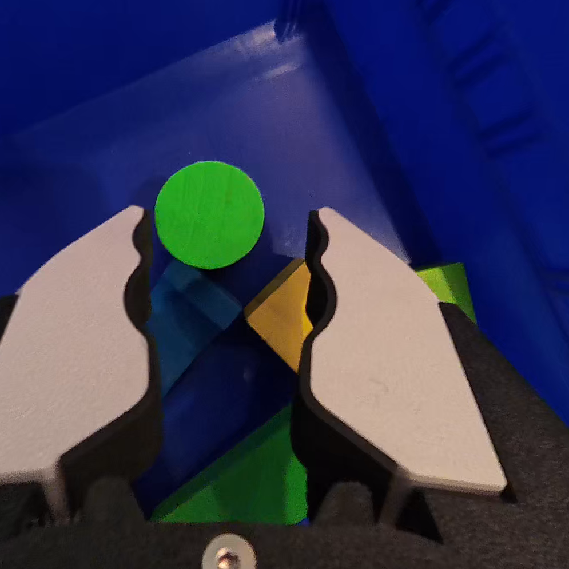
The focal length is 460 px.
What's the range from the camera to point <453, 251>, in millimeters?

190 mm

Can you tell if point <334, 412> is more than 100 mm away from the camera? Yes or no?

no

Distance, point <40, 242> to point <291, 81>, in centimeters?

12.4 cm

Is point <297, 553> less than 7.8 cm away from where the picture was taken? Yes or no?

yes

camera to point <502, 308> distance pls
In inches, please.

7.1 in

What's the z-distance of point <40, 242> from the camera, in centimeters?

17.9 cm

